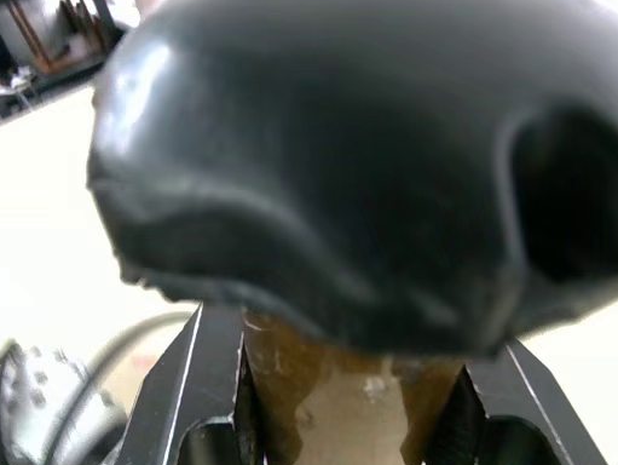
Q1. What's the camera's distance to the handle at pixel (x=377, y=139)?
A1. Roughly 4.6 centimeters.

Q2. Tell me: point (x=22, y=303) or point (x=166, y=368), which is nearer the camera?
A2. Point (x=166, y=368) is closer.

Q3. Camera-wise, point (x=63, y=383) or point (x=30, y=293), which is closer?
A3. I'd say point (x=63, y=383).

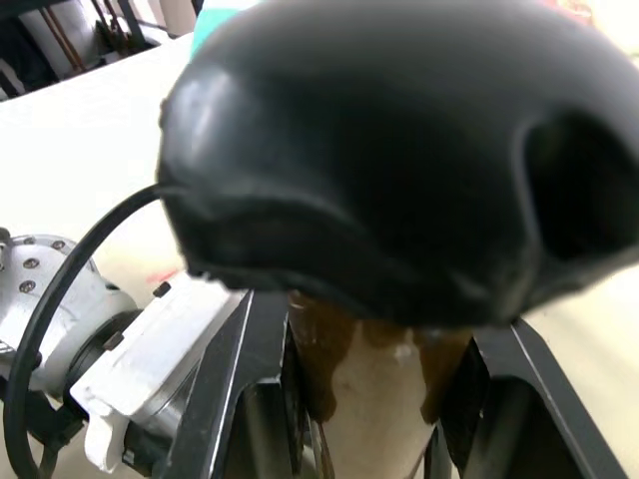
Q4. What's the camera's distance to point (x=288, y=40)?
A4. Roughly 5.1 centimeters.

Q5. Tell me: point (x=63, y=421) or point (x=319, y=409), which is nearer the camera?
A5. Point (x=319, y=409) is closer.

Q6. Camera-wise, point (x=112, y=372) or point (x=362, y=418), which is closer?
A6. I'd say point (x=362, y=418).

